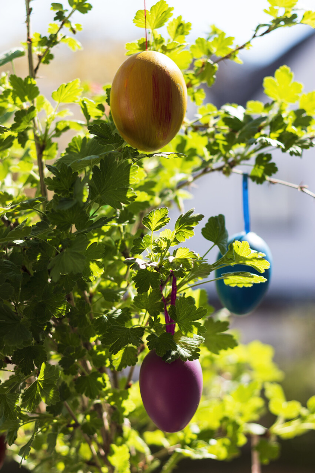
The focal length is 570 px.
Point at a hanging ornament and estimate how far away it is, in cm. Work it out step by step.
Location: (170, 384)
Opposite edges: (171, 431), (173, 275)
Size in pixels = √((173 - 171)² + (431 - 275)²) = 156 px
Actual size ≈ 9.7 cm
Distance = focal length · actual size / size in pixels = 570 · 9.7 / 156 = 35.4 cm
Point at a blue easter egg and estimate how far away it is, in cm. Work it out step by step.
Location: (244, 294)
Opposite edges: (235, 313), (256, 235)
Size in pixels = √((256 - 235)² + (313 - 235)²) = 81 px
Actual size ≈ 6.7 cm
Distance = focal length · actual size / size in pixels = 570 · 6.7 / 81 = 47.1 cm
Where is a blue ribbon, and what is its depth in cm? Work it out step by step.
Location: (246, 203)
Opposite edges: (244, 174), (247, 232)
Size in pixels = √((247 - 244)² + (232 - 174)²) = 58 px
Actual size ≈ 4.8 cm
Distance = focal length · actual size / size in pixels = 570 · 4.8 / 58 = 47.2 cm
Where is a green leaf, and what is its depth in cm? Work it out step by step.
Location: (111, 183)
Opposite edges: (111, 156), (113, 208)
Size in pixels = √((113 - 111)² + (208 - 156)²) = 52 px
Actual size ≈ 3.0 cm
Distance = focal length · actual size / size in pixels = 570 · 3.0 / 52 = 32.9 cm
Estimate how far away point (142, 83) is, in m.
0.333
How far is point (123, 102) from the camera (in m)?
0.339
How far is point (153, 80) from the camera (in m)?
0.333
